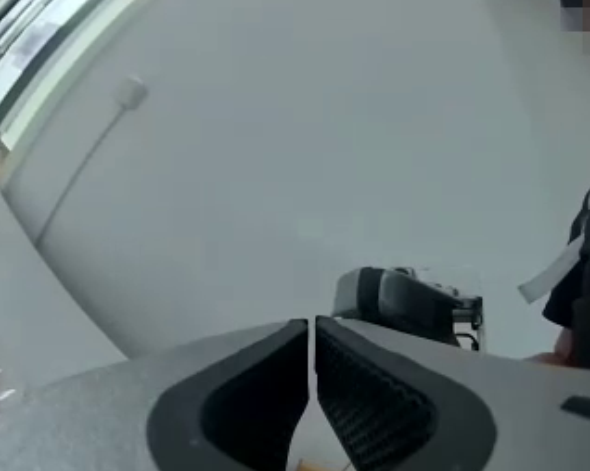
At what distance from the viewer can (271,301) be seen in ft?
2.049

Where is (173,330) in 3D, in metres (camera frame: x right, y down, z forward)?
(-0.276, 0.226, 0.620)

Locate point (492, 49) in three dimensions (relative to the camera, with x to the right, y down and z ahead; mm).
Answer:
(660, -585, 673)

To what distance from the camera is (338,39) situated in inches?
27.65

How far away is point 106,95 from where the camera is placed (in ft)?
2.310

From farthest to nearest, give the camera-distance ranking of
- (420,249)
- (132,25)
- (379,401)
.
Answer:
(132,25) → (420,249) → (379,401)

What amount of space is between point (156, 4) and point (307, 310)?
3.732 ft

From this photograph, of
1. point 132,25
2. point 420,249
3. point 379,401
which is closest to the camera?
point 379,401

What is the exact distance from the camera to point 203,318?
2.041ft

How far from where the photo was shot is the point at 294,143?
67.2 centimetres

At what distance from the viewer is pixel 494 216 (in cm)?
61.7

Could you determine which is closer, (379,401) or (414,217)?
(379,401)

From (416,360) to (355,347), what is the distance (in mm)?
20

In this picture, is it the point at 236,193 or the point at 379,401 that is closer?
the point at 379,401

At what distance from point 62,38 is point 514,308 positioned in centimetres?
237.0

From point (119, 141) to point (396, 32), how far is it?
89.6 centimetres

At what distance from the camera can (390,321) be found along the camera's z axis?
5.70 inches

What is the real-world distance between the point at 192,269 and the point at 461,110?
81.5 cm

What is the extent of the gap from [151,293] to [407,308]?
0.634 metres

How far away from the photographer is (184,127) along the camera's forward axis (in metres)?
0.686

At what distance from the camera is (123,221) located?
65.7cm

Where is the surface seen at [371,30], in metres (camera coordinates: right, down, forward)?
(0.241, -0.621, 0.698)

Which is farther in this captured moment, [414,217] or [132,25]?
[132,25]
